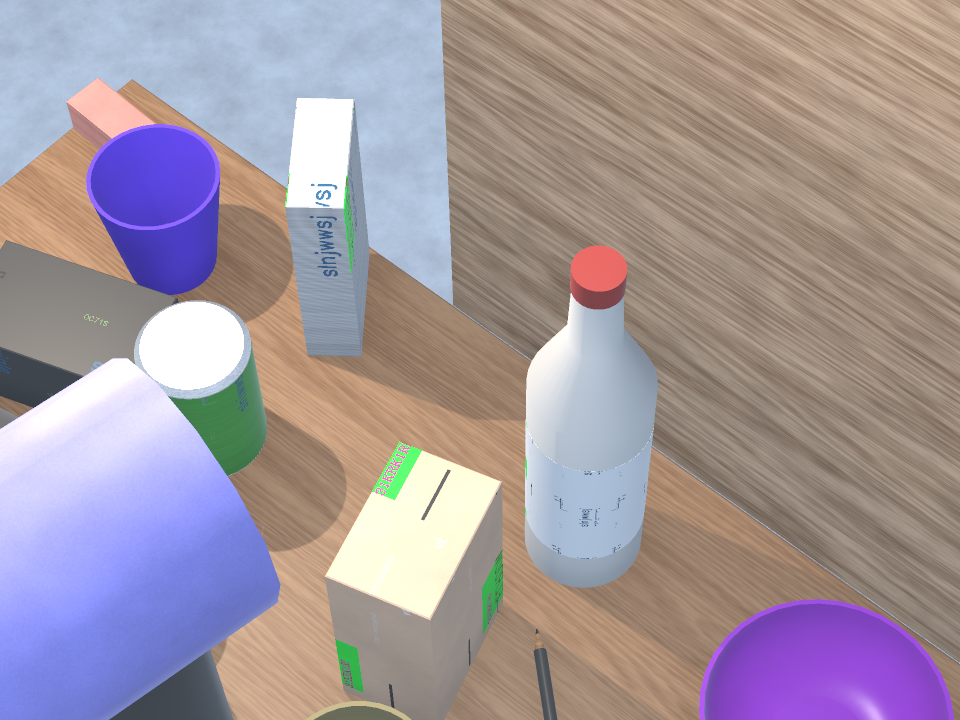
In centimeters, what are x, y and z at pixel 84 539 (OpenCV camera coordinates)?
(-13.4, 6.1, 70.8)

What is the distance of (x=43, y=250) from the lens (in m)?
1.50

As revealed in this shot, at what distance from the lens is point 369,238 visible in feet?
7.81

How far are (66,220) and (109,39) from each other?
1087 millimetres

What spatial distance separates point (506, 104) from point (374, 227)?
0.46 meters

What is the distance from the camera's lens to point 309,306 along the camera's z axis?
139.3 centimetres

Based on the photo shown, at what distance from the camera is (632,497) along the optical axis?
1268 mm

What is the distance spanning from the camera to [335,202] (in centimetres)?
130.2

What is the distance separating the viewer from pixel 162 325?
1.33 meters

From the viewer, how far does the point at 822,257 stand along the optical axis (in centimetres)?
177.4

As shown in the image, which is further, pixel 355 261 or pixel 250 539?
pixel 355 261

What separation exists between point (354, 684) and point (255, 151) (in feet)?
4.12

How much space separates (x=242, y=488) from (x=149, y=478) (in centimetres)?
67.3

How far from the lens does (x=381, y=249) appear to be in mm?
2372

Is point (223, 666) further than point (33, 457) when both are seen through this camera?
Yes

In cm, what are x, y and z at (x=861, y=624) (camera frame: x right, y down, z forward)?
(23.5, 16.3, 129.1)
